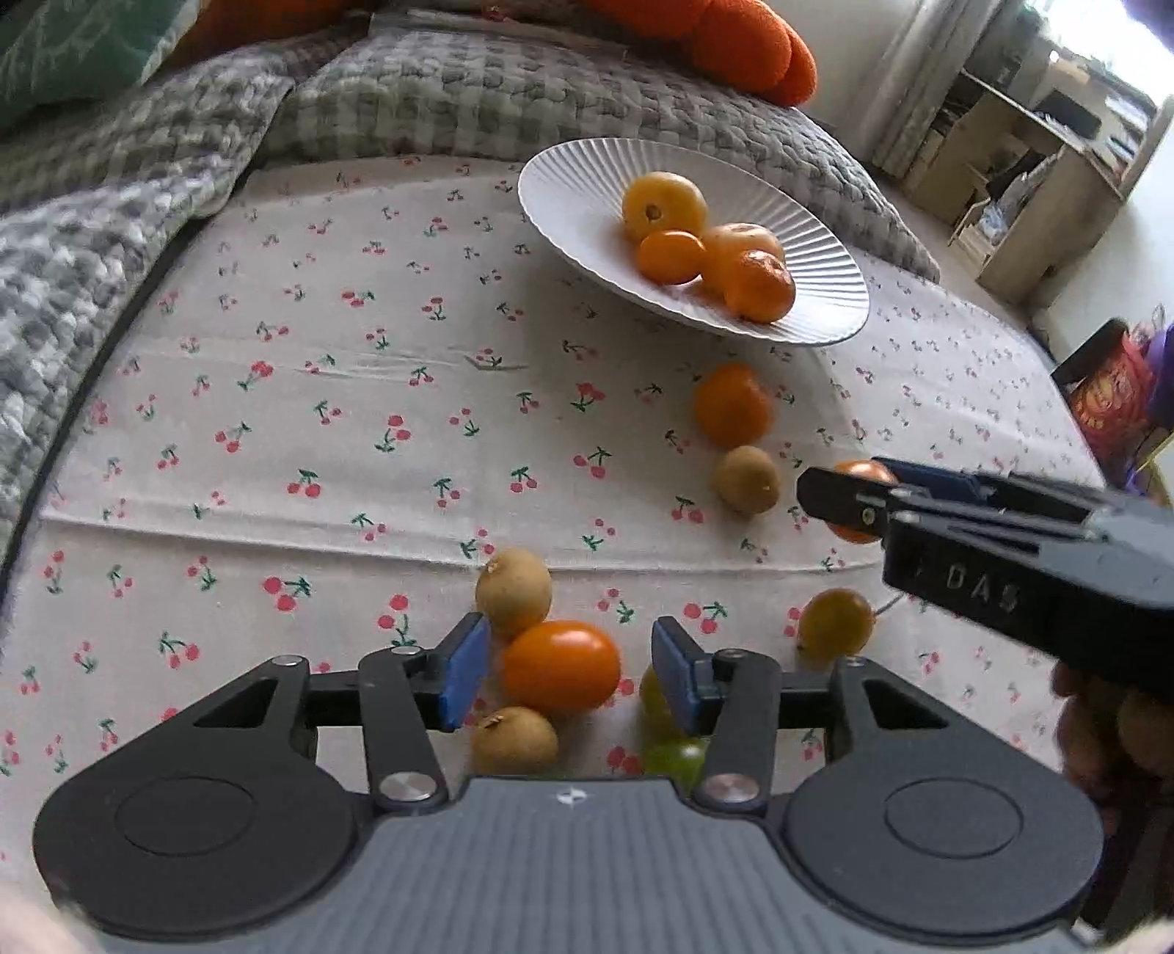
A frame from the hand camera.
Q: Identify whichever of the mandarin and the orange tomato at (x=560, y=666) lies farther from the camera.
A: The mandarin.
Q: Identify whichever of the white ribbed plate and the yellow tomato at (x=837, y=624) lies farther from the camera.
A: The white ribbed plate.
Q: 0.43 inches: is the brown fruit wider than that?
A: Yes.
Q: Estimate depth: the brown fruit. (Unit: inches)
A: 8.4 inches.
